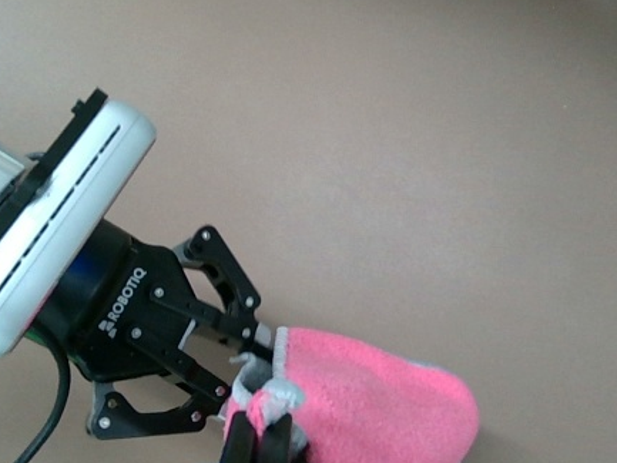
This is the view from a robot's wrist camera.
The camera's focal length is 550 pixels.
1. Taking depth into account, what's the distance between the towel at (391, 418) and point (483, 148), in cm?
34 cm.
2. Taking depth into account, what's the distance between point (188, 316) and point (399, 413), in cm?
12 cm.
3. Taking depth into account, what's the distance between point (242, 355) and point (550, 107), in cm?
39 cm.
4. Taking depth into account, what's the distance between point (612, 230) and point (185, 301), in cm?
39 cm.
